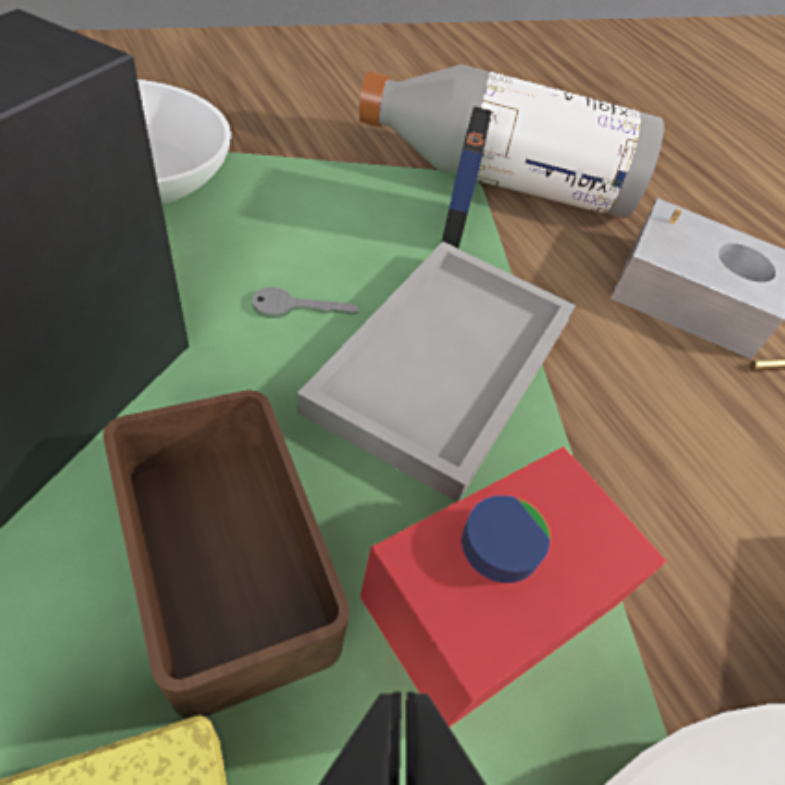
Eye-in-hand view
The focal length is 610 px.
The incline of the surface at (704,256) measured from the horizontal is 0 deg.
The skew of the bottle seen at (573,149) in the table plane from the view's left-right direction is 12 deg.
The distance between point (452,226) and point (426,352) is 3.7 in.
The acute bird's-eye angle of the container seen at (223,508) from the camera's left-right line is 67 deg.
